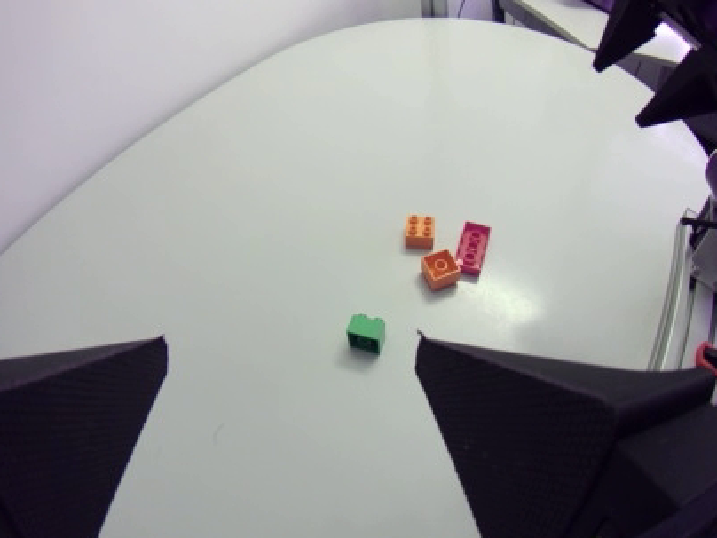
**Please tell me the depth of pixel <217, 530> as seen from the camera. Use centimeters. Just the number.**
28.3

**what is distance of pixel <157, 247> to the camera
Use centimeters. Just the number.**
48.7

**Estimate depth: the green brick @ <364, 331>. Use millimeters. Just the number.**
359

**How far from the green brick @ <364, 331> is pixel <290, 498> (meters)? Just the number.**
0.162

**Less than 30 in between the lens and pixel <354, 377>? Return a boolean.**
True

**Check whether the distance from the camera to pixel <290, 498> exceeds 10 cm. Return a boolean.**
True

